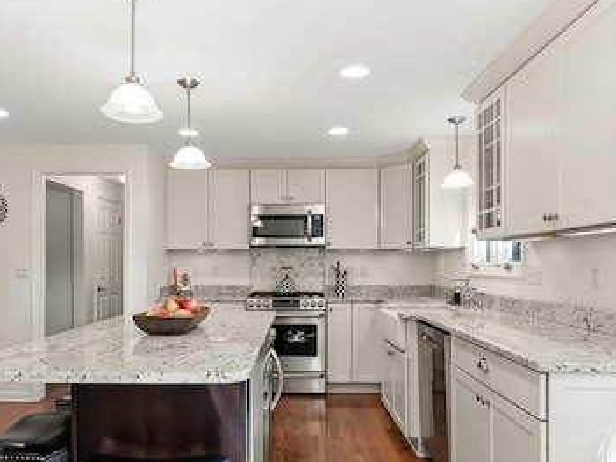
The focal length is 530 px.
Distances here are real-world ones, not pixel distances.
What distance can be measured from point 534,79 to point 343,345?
3188 millimetres

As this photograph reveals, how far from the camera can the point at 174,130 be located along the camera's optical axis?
422 centimetres

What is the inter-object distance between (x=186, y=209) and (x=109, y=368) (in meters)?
3.91

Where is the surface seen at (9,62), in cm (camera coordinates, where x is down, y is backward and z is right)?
(-89, -276, -159)

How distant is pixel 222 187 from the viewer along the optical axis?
531 cm

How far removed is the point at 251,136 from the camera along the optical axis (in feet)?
14.4

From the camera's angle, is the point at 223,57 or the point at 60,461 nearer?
the point at 60,461

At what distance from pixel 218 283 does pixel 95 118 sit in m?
2.27

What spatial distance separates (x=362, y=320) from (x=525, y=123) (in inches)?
114

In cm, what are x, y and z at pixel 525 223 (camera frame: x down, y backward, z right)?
(-3, -259, 102)

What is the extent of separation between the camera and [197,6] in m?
2.21

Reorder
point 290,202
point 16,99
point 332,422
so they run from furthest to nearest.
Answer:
point 290,202, point 332,422, point 16,99

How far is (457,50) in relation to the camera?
8.91 ft

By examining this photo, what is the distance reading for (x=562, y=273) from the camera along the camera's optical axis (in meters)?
2.87

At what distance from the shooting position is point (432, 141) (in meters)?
4.56

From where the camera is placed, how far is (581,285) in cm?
268

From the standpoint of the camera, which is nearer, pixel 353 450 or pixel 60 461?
pixel 60 461

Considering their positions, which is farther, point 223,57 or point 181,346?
point 223,57

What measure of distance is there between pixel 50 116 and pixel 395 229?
3.22m

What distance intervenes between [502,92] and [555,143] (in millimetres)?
647

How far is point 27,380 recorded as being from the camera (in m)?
1.38

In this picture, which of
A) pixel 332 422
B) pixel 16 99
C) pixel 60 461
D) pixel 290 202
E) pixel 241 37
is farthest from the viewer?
pixel 290 202

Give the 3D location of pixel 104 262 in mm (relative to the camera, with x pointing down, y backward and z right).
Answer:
(385, -6240, -2465)
